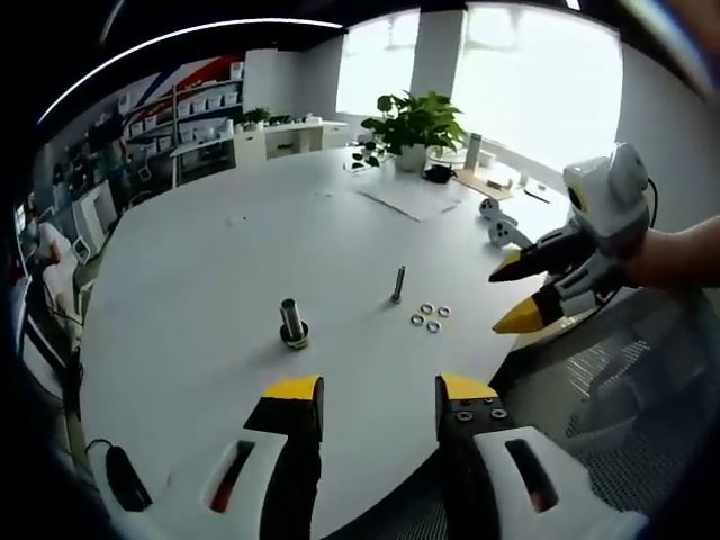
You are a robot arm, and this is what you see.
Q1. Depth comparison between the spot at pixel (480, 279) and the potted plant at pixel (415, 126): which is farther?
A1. The potted plant at pixel (415, 126)

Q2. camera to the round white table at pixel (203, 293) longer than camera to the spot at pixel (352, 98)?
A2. No

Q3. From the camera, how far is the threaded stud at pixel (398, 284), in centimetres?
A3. ~33.2 cm

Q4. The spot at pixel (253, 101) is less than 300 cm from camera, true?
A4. No

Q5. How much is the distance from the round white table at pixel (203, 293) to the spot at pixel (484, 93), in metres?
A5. ~2.855 m

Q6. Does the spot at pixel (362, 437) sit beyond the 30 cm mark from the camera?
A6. No

